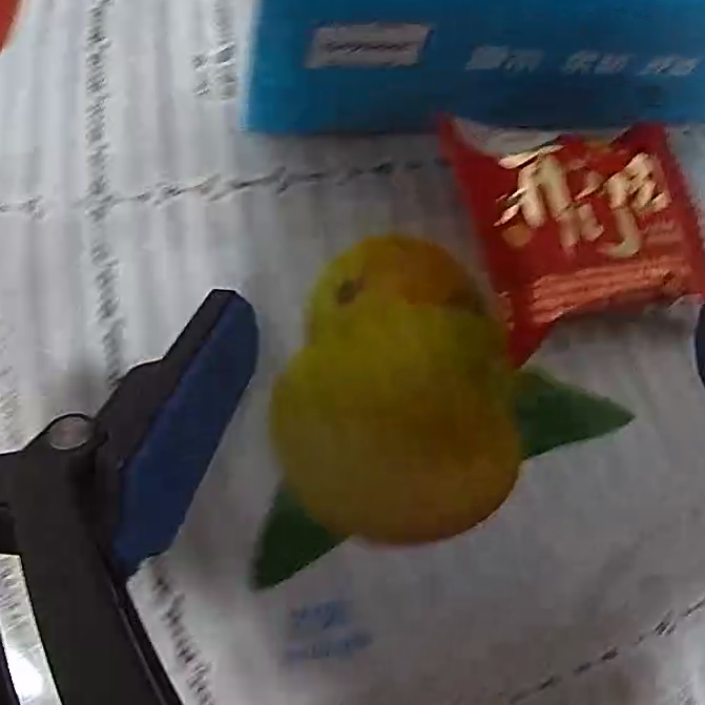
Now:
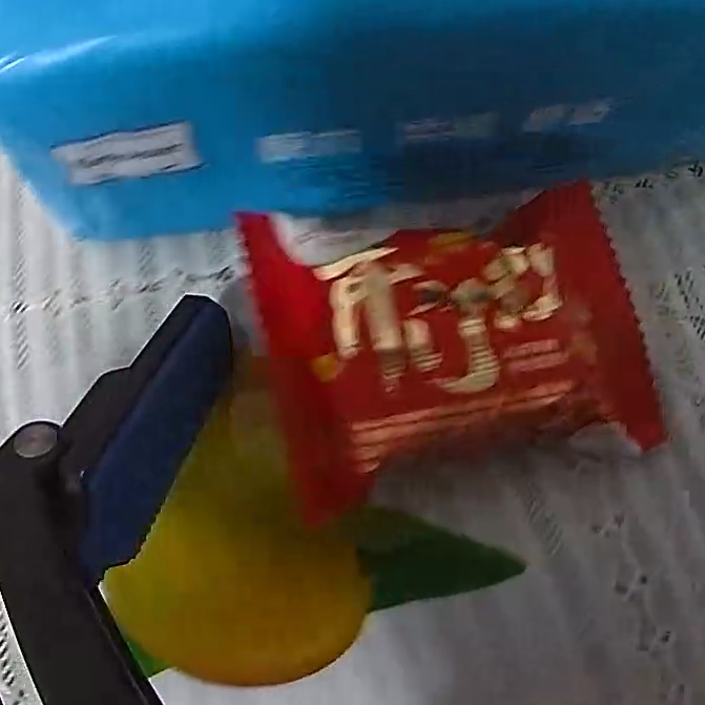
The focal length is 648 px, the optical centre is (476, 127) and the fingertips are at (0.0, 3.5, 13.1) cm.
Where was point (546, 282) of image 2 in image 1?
[661, 183]
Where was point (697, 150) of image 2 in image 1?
out of view
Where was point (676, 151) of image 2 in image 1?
out of view
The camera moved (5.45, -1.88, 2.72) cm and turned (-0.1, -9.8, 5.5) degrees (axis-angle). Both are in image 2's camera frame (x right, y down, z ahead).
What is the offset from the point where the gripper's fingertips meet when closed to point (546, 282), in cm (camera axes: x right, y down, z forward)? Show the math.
In image 1: (661, 183)
Lens distortion: small
Without the rotation = (661, 183) rotated by (0.1, 9.8, -5.5) degrees = (793, 161)
Disparity in x = 793 - 546 = 247 px
Pixels from centre = 793 - 476 = 317 px
Depth = (focal length · move right - pixels from centre · move ahead) / disparity = (648 · 5.45 - 317 · 2.72) / 247 = (3531.6 - 862.24) / 247 = 2669.36 / 247 = 10.8 cm
Right of the camera = (x - centre x) · depth / focal length = (546 - 476) · 10.8 / 648 = 1.2 cm
Down from the camera = (y - centre y) · depth / focal length = (282 - 127) · 10.8 / 648 = 2.6 cm
Offset = (right, down, depth) - fingertips = (1.2, 2.6, 10.8) - (0.0, 3.5, 13.1) = (1.2, -0.9, -2.3) cm
Between the fingers? maybe
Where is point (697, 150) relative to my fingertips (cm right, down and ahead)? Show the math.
In image 1: out of view, so can't triangulate
Estimated depth ≈ 14.1 cm
Right of the camera ≈ 5.0 cm
Down from the camera ≈ 0.5 cm
Offset = (right, down, depth) - fingertips = (5.0, 0.5, 14.1) - (0.0, 3.5, 13.1) = (5.0, -3.0, 1.0) cm
Between the fingers? no
